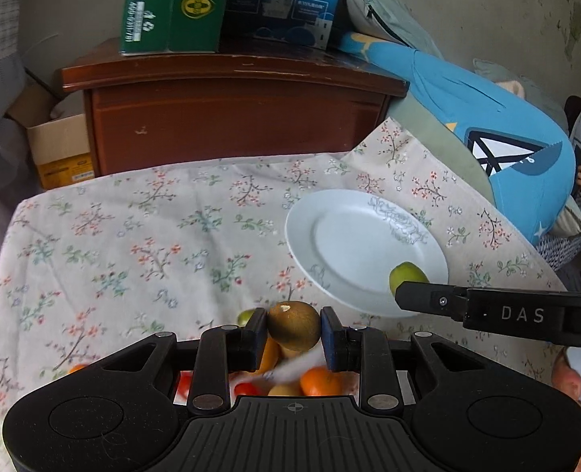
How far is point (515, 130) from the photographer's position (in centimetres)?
28.1

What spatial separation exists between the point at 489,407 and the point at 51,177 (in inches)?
24.54

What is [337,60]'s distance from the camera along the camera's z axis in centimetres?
42.1

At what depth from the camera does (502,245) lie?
12.51 inches

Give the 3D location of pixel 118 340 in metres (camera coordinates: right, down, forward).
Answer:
(-0.146, 0.087, 0.212)

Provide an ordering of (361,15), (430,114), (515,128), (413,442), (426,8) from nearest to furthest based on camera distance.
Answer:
(413,442), (515,128), (430,114), (361,15), (426,8)

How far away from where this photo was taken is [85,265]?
0.841 feet

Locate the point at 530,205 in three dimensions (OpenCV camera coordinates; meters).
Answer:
(0.295, -0.040, 0.281)

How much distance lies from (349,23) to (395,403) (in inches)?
28.05

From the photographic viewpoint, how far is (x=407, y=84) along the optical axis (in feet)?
1.390

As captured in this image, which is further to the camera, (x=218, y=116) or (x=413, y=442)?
(x=218, y=116)

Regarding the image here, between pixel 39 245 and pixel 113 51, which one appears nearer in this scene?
pixel 39 245

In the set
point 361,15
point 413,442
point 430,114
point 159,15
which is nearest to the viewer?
point 413,442

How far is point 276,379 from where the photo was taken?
0.713 ft

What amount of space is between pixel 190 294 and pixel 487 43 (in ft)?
4.352

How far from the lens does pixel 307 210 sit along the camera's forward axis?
1.223 feet

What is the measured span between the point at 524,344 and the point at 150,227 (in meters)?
0.475

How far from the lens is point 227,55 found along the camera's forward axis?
29.7 cm

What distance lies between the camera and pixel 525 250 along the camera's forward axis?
0.297m

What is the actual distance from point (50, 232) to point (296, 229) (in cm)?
30.1

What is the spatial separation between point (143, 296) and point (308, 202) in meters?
0.228

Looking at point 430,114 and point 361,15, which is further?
point 361,15

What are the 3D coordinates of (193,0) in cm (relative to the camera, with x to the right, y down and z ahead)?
(-10.6, -25.5, 23.7)
